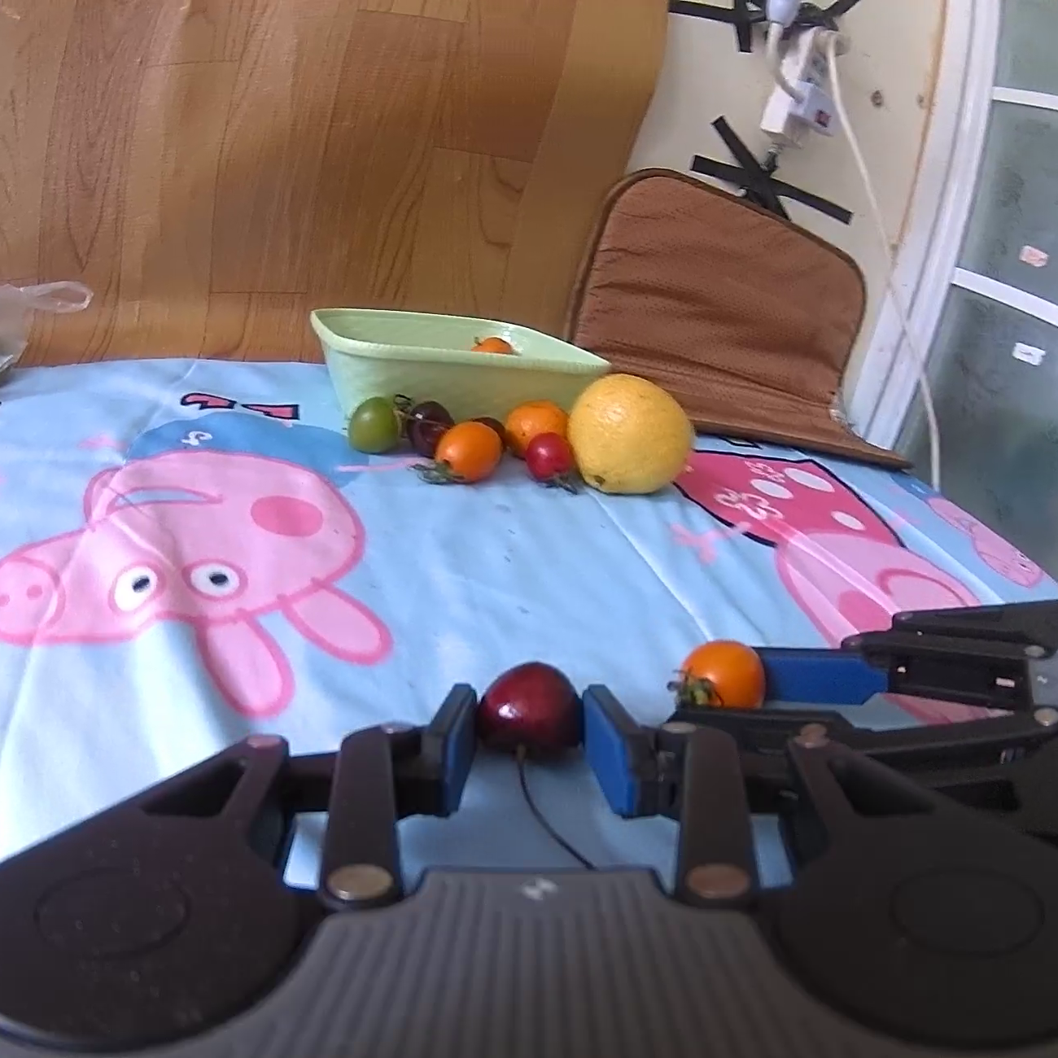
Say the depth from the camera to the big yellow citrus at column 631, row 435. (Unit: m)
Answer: 0.29 metres
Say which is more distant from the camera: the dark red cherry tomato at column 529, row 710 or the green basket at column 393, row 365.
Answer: The green basket
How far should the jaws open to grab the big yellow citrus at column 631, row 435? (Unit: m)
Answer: 0.07 metres
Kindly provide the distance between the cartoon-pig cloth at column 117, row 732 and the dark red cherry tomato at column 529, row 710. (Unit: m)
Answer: 0.11 metres
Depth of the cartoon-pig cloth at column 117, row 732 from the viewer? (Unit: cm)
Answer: 13 centimetres
